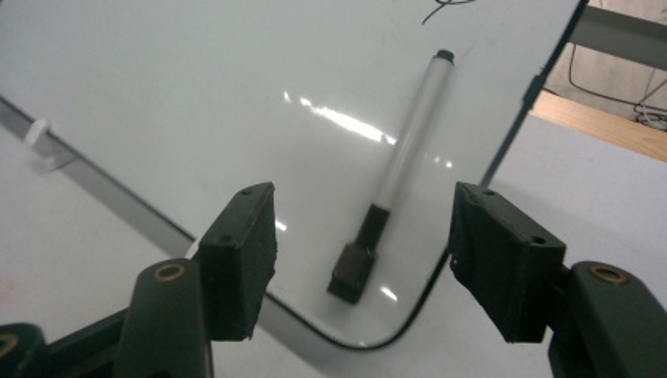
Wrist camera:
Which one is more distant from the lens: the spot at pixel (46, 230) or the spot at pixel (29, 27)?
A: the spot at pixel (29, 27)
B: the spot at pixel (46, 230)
A
